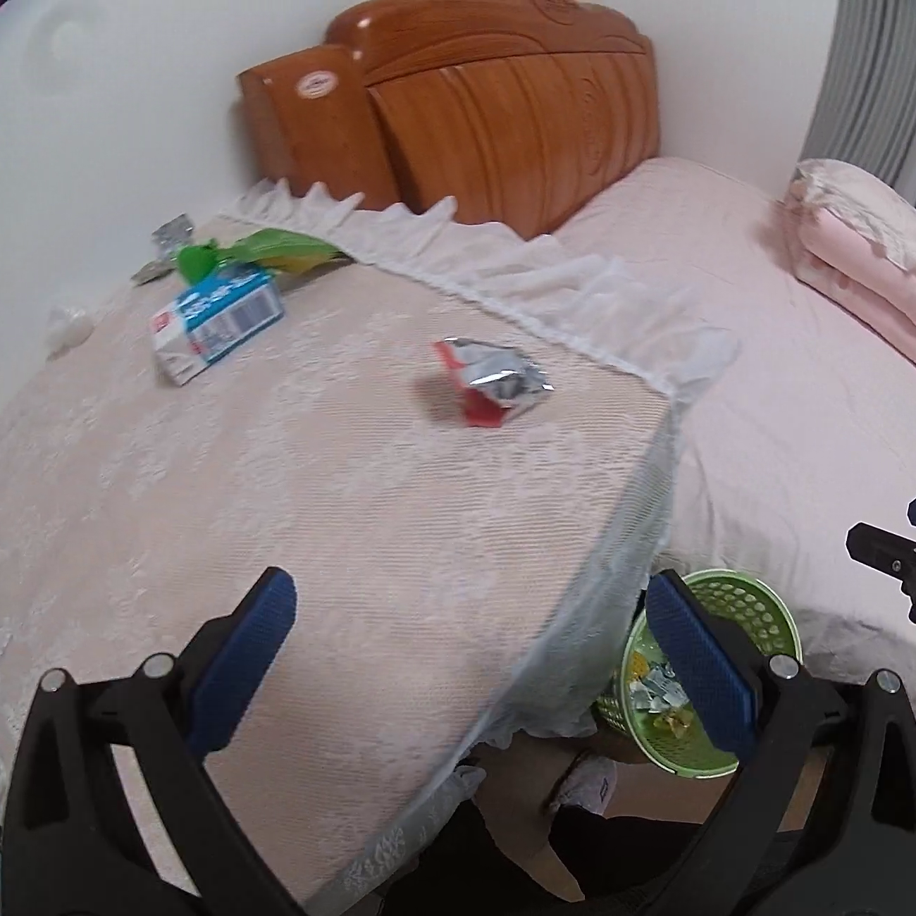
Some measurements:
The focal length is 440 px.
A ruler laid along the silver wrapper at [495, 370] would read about 60 mm.
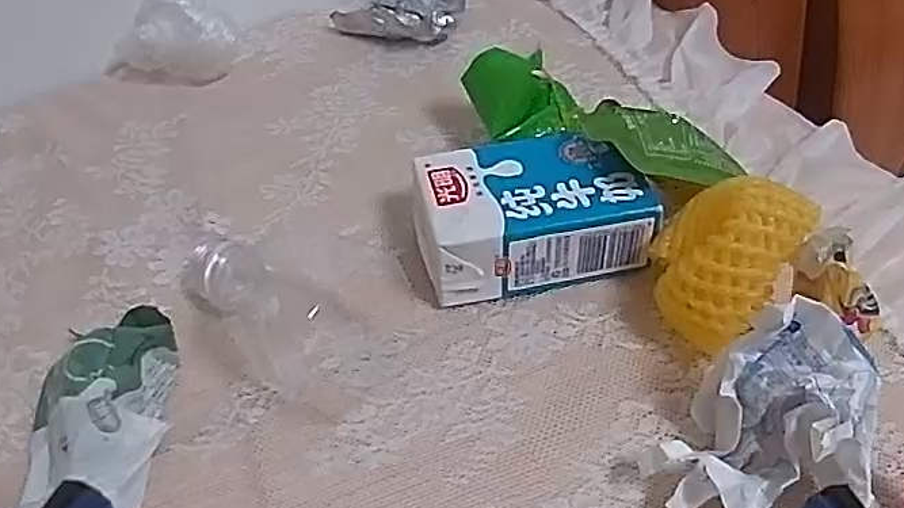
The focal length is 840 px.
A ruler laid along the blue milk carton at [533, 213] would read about 111 mm.
